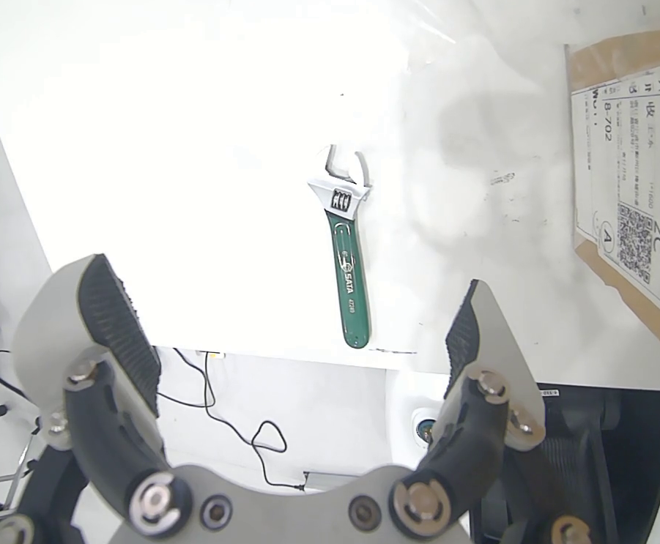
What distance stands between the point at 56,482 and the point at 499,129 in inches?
9.79

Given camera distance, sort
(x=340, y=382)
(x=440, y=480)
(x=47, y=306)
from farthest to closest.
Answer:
(x=340, y=382) → (x=47, y=306) → (x=440, y=480)

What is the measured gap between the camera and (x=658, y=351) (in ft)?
0.782

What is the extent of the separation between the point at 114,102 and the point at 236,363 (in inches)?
40.25

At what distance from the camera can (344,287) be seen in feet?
0.879

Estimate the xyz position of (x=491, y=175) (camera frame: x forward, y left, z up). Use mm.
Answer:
(220, -98, 59)

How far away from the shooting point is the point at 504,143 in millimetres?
211

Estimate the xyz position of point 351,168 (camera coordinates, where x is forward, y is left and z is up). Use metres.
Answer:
(0.237, -0.015, 0.070)

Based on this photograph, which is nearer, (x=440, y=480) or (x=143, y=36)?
(x=440, y=480)

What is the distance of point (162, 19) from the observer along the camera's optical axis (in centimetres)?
22.4

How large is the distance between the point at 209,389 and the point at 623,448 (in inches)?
44.71

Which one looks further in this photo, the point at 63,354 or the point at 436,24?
the point at 436,24

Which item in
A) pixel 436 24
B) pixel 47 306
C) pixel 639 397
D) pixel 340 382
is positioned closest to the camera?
pixel 47 306

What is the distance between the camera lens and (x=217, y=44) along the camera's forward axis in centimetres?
22.4

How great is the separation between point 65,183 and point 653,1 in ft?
1.425

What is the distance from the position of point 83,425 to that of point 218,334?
0.258 metres

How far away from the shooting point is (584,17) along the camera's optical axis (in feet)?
0.583

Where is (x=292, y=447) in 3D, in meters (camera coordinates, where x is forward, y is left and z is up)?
(1.236, 0.132, -0.626)

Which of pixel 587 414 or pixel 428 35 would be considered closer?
pixel 428 35

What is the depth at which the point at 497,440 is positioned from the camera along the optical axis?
7.8 centimetres

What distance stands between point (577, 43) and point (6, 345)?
2223 millimetres

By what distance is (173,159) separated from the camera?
0.869ft

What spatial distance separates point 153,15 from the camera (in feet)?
0.735
